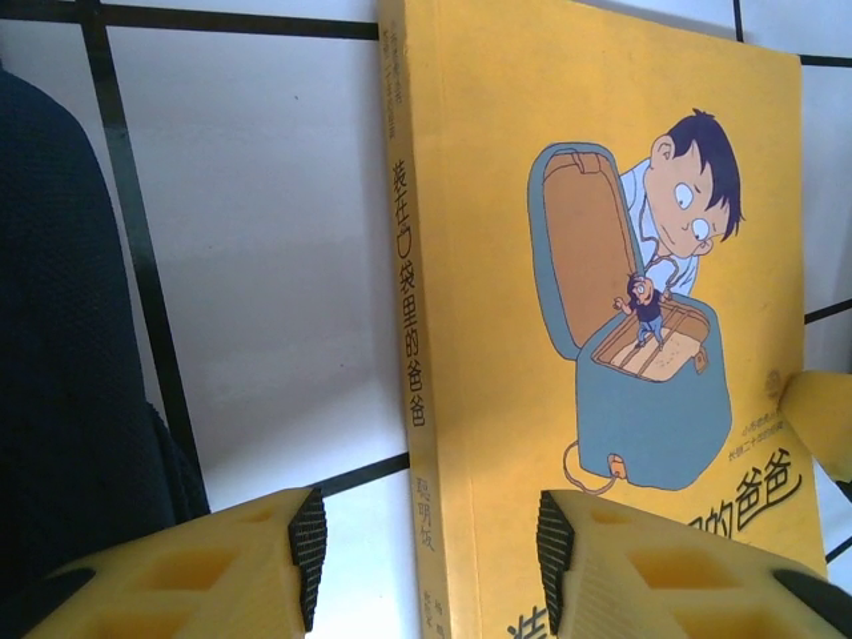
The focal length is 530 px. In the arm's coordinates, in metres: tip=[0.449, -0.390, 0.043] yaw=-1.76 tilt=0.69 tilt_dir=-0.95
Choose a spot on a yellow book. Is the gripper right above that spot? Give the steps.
Yellow book: pixel (595, 165)
Where the gripper would land: (363, 474)
Error right in the image: about 0.058 m
Error up in the image: about 0.076 m
Image right, in the arm's axes = (cos(yaw), sin(yaw)) = (cos(-1.76), sin(-1.76)) = (-0.188, -0.982)
Image up, in the arm's axes = (-sin(yaw), cos(yaw)) = (0.982, -0.188)
Move = error right * image right + error up * image up = 0.058 * (-0.188, -0.982) + 0.076 * (0.982, -0.188) = (0.064, -0.071) m
New position = tip + move = (0.449, -0.390) + (0.064, -0.071) = (0.513, -0.461) m
Distance to move = sqrt(0.064^2 + (-0.071)^2) = 0.096 m
Lined up (within 0.02 m)? 0.096 >= 0.02, so no
